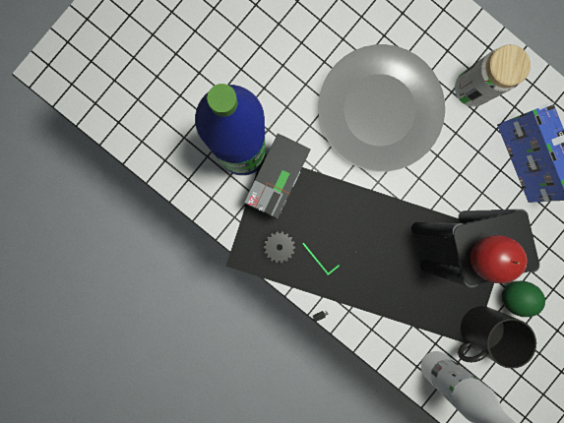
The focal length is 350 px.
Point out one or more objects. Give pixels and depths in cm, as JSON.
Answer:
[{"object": "bottle", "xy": [232, 127], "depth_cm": 39.9}, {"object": "box", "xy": [278, 175], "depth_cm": 59.2}, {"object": "ball", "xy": [523, 298], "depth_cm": 63.1}, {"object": "plate", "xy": [381, 107], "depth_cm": 68.1}]

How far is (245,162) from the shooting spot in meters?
0.526

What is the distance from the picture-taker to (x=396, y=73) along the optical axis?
681 mm

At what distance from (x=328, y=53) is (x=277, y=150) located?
242mm

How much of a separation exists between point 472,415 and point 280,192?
0.448 meters

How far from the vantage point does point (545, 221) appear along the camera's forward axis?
697 millimetres

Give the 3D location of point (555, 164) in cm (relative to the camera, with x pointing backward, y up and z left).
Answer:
(-60.3, 7.9, -46.2)

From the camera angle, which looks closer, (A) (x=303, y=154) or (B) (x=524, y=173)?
(A) (x=303, y=154)

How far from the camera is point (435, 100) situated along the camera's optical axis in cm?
67.6

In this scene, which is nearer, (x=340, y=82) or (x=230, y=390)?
(x=340, y=82)

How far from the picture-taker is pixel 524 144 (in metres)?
0.648

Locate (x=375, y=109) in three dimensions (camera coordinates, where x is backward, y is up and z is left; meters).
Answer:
(-0.681, 0.197, -0.179)

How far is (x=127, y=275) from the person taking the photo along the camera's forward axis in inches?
51.89

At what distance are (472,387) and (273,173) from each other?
0.460m

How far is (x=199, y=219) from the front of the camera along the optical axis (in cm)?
66.6

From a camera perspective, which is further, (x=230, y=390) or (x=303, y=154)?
(x=230, y=390)

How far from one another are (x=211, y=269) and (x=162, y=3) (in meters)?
0.910

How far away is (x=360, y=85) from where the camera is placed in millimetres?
680
